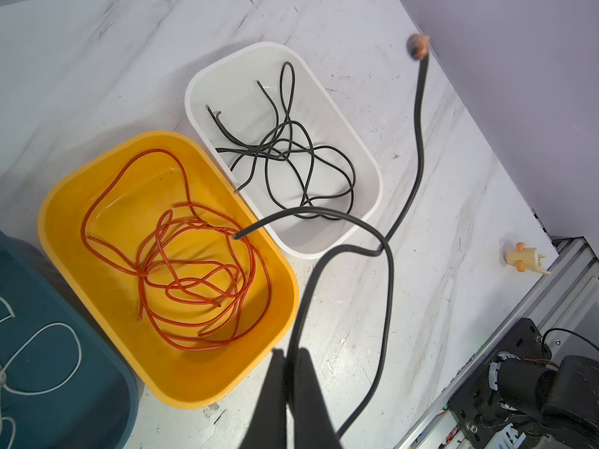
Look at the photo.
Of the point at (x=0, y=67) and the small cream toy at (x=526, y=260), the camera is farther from the small cream toy at (x=526, y=260).
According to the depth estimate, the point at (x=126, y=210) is 292 mm from the camera.
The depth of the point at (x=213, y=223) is 316 mm.
